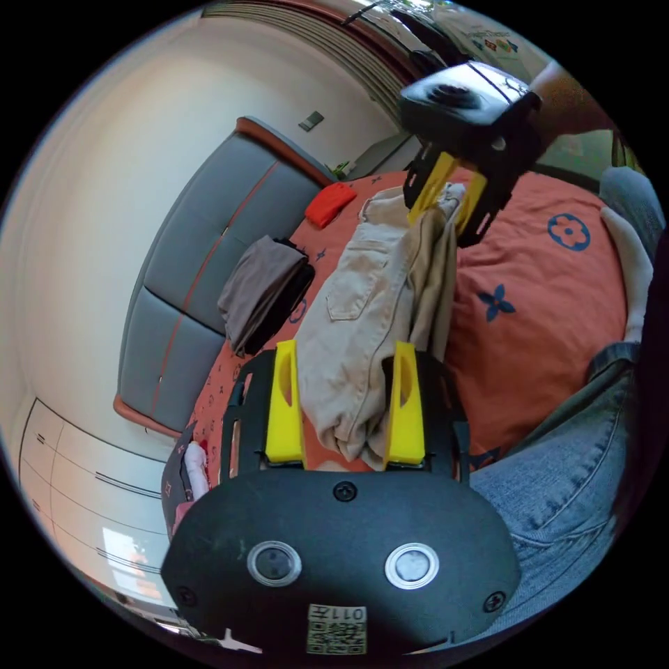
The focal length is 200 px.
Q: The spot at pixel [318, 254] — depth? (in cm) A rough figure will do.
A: 53 cm
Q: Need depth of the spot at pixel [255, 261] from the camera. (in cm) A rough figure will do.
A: 53 cm
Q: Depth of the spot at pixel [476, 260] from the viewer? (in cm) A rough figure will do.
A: 21 cm
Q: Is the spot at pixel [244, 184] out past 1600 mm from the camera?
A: No
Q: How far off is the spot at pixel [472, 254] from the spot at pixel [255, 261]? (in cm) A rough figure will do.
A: 55 cm
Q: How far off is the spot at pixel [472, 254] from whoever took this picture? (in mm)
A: 212 mm
